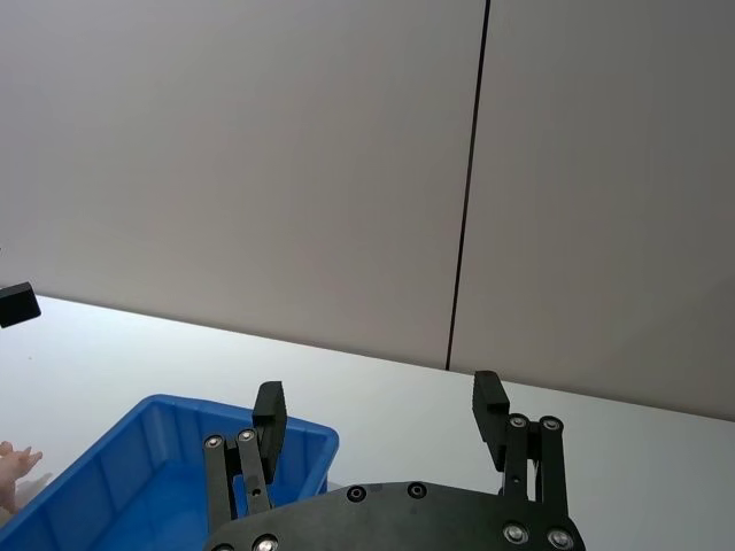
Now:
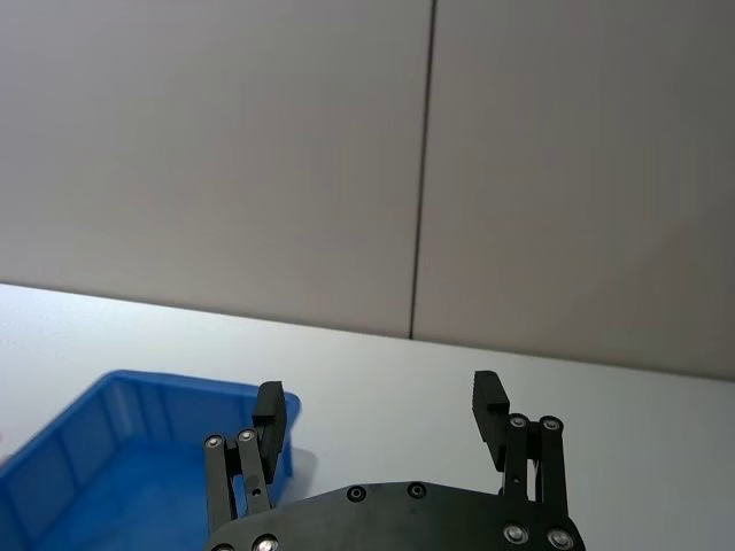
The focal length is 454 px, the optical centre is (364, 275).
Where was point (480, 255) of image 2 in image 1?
[525, 287]
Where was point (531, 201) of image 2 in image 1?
[581, 233]
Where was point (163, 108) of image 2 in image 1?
[211, 133]
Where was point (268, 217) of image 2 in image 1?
[308, 242]
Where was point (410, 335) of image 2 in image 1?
[447, 366]
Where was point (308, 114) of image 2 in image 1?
[353, 141]
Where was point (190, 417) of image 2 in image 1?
hidden
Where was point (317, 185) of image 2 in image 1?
[359, 211]
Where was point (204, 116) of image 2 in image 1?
[250, 141]
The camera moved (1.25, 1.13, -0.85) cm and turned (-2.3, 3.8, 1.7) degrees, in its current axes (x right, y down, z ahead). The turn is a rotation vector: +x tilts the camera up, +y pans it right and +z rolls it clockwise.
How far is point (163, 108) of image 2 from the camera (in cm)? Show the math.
Match in image 1: (211, 133)
Lens distortion: small
With the camera's turn undone = (211, 133) rotated by (2.3, -3.8, -1.7) degrees = (170, 114)
Disparity in x = 170 − 163 = 7 px, too small to triangulate
Depth ≈ 54.1 cm
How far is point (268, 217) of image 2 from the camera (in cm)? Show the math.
Match in image 1: (308, 242)
Lens distortion: small
With the camera's turn undone = (308, 242) rotated by (2.3, -3.8, -1.7) degrees = (276, 225)
Disparity in x = 276 − 268 = 8 px, too small to triangulate
Depth ≈ 57.3 cm
